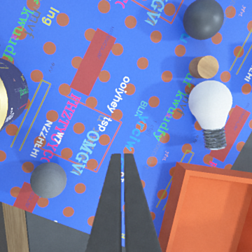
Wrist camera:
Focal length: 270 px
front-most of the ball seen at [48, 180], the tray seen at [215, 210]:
the ball
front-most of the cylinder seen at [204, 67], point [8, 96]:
point [8, 96]
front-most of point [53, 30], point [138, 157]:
point [53, 30]
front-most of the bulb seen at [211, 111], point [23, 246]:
the bulb seen at [211, 111]
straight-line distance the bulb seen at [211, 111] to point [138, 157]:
0.103 m
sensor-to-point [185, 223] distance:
0.367 m
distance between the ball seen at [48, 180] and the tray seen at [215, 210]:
0.226 m
